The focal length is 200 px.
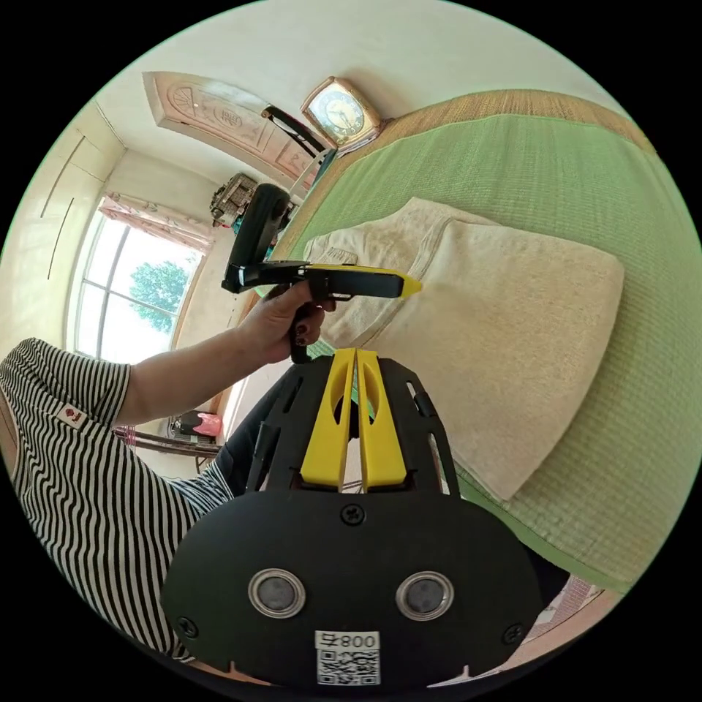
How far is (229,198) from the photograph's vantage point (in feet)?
4.406

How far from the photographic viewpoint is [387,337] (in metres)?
0.235

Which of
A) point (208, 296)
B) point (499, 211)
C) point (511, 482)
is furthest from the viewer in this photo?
point (208, 296)

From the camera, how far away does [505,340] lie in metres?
0.144

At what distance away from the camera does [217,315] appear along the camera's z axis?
7.795 ft

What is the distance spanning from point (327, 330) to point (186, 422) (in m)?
3.040

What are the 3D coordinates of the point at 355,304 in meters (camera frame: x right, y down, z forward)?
(0.005, -0.079, 0.288)

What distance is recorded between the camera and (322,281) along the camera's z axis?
18.4cm

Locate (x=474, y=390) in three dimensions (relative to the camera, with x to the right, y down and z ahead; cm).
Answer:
(10.4, 2.7, 15.4)

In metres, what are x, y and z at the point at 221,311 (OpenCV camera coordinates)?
(-1.765, -0.646, 2.383)

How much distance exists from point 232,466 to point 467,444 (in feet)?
1.037

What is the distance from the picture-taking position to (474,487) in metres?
0.131

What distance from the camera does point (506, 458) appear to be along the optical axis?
120mm

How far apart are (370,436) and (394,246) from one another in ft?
0.912

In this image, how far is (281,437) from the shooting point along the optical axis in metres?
0.070

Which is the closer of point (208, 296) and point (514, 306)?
point (514, 306)

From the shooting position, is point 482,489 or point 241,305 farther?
point 241,305

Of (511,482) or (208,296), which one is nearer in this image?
(511,482)

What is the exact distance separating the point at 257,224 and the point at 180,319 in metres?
2.941

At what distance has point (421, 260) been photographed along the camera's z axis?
22.7cm

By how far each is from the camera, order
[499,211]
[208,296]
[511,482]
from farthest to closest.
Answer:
[208,296] > [499,211] > [511,482]

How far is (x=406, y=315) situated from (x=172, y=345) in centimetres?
318.8
